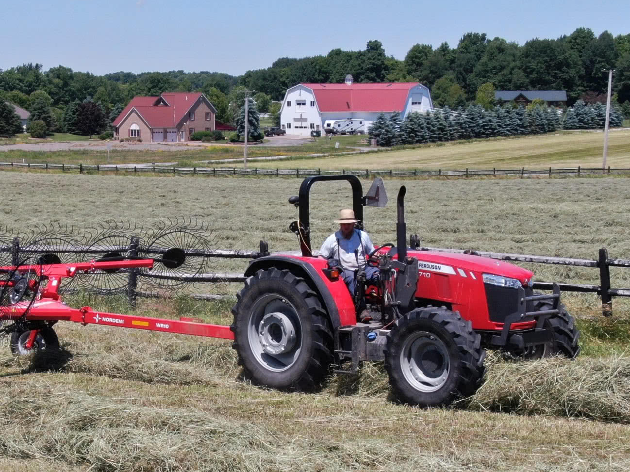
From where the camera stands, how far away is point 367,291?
1114 centimetres

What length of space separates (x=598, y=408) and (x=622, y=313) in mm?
4678

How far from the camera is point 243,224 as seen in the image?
32331 mm

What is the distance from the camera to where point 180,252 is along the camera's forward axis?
12157 millimetres

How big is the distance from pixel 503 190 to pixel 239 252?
34124 mm

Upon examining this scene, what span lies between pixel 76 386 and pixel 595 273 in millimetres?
11808

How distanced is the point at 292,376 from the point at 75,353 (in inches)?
109

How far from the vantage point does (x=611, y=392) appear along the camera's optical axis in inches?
408

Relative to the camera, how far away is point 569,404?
34.0 feet

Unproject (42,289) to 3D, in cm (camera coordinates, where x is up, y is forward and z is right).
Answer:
(-51, 1183, -261)

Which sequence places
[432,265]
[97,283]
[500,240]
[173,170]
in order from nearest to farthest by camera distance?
[432,265], [97,283], [500,240], [173,170]

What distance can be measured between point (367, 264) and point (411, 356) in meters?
0.98

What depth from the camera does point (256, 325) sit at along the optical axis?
11.5 metres

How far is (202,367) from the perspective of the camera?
1230 cm

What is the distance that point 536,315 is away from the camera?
1073 centimetres

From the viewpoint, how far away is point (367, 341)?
1068 cm

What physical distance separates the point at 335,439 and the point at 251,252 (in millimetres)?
6536

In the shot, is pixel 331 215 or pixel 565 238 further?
pixel 331 215

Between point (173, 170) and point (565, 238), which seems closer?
point (565, 238)

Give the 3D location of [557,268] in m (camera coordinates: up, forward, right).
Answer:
(-0.56, 21.68, 4.12)

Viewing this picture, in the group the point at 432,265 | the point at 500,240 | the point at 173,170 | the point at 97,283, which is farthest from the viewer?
the point at 173,170

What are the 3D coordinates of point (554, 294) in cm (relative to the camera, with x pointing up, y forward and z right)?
(-52, 1120, 211)
